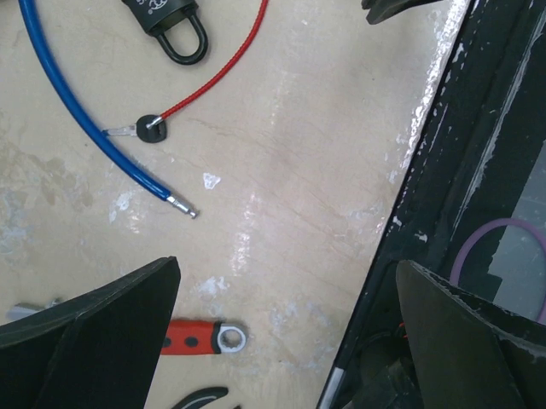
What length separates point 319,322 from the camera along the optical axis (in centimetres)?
38.1

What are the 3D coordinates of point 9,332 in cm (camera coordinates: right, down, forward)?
(-5.5, 2.7, 8.1)

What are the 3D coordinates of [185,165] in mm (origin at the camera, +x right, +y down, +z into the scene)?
(-85, -38, 368)

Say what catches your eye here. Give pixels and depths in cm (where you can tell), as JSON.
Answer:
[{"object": "black rail", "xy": [451, 170], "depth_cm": 34.2}, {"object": "blue cable", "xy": [66, 94]}, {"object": "small black-headed key", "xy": [148, 126], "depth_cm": 34.9}, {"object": "red-handled wrench", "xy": [199, 336], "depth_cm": 37.8}]

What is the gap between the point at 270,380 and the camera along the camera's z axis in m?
0.396

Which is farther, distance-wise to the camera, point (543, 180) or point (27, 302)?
point (27, 302)

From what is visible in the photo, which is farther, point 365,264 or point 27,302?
point 27,302

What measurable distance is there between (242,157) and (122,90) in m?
0.130

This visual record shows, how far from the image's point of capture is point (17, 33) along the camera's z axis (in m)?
0.363

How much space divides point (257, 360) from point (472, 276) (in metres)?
0.241

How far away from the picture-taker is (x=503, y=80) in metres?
0.323

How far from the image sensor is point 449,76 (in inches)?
13.01

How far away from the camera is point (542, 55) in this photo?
1.033 ft

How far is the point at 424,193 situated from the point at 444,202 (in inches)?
0.84

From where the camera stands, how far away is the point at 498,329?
0.247 feet

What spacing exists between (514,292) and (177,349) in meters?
0.349

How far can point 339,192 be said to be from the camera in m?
0.359
